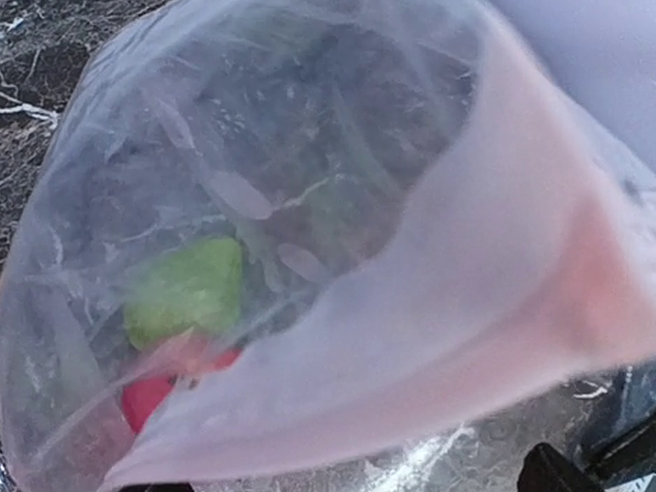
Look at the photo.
[request] dist the spot at (24, 164) to the spot at (548, 435)? Answer in m. No need to be exact. Return JSON.
[reply] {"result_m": 0.50}
[request] How far is the spot at (572, 53) away from the spot at (540, 20)? Answer in m. No need to be exact. Return JSON.
[reply] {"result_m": 0.07}
[request] Which is closer to the camera if you compare the spot at (77, 221) and the spot at (53, 379)? Return JSON.
[reply] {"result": "spot at (53, 379)"}
[request] Tell me the distance from the viewpoint to the spot at (24, 164). Answer in m. No need to be exact. Return JSON.
[reply] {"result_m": 0.32}
